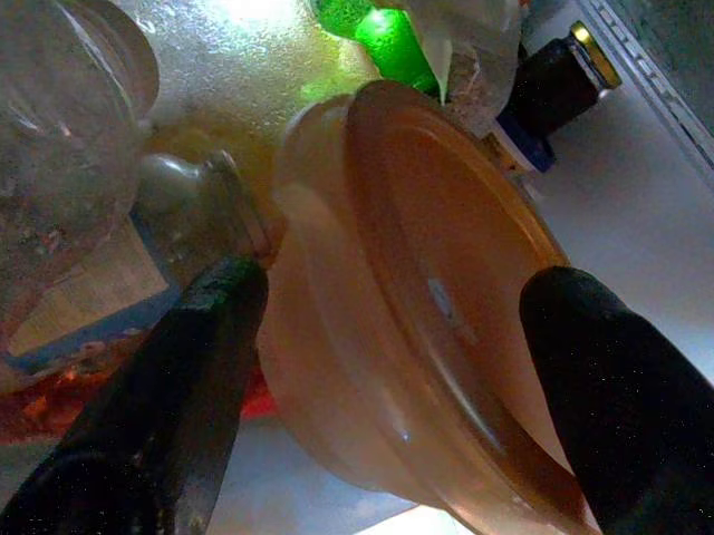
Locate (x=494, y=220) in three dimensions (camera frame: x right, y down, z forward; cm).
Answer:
(5.0, -1.7, 17.2)

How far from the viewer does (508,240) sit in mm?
172

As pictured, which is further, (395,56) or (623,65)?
(623,65)

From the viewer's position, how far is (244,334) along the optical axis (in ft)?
0.286

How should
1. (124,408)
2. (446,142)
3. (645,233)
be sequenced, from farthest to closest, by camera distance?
(645,233), (446,142), (124,408)

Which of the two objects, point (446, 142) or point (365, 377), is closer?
point (365, 377)

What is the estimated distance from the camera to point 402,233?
91mm

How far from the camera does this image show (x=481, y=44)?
0.245 metres

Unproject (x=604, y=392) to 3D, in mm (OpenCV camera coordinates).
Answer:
(38, 20, 70)

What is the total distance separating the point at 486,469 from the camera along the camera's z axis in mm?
76

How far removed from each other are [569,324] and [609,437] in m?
0.021

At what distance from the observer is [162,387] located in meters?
0.061

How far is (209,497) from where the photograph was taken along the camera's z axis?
0.228ft

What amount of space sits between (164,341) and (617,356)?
0.225ft

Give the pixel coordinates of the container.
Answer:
[446,256]

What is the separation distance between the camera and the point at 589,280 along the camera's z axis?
0.090 metres

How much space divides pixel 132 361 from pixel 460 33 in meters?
0.230

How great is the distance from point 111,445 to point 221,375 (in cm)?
2.0
